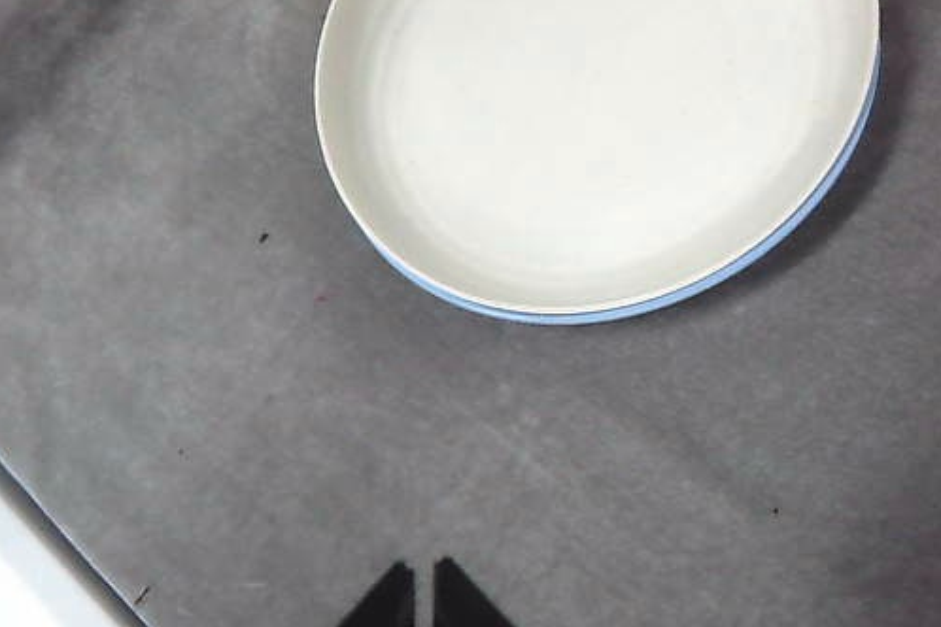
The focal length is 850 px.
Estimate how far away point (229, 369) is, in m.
0.362
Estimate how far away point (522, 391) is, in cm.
31.9
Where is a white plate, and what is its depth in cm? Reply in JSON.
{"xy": [575, 127], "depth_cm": 33.1}
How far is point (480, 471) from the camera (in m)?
0.316
